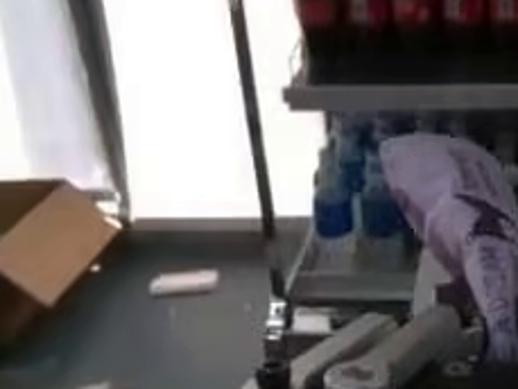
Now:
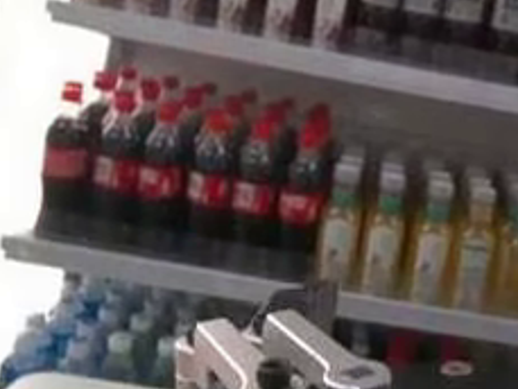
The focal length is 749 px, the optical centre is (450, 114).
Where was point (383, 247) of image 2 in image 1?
out of view
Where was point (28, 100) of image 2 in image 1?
out of view
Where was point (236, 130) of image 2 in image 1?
out of view
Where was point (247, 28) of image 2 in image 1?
out of view
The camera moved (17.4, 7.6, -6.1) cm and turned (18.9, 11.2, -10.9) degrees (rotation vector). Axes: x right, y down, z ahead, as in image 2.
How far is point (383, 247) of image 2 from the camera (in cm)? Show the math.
Same point in image 1: out of view, so can't triangulate
Depth ≈ 116.5 cm
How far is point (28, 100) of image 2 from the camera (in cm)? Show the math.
Same point in image 1: out of view, so can't triangulate
Depth ≈ 164.2 cm
